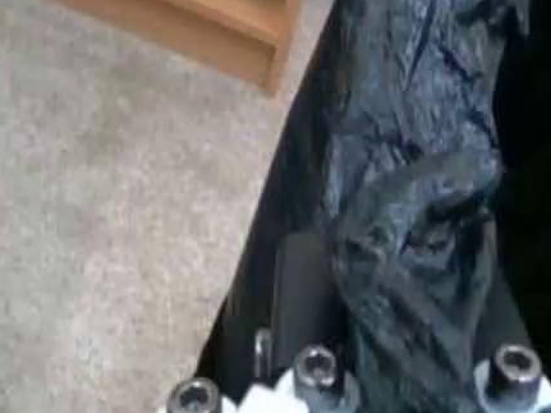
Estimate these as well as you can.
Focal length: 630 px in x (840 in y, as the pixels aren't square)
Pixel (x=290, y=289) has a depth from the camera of 4.1 in.
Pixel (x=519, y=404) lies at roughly 3.4 in from the camera.
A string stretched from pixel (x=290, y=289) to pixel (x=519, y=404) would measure 1.5 in.
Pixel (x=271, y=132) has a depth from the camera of 30.8 in.
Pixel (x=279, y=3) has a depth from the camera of 33.7 in.
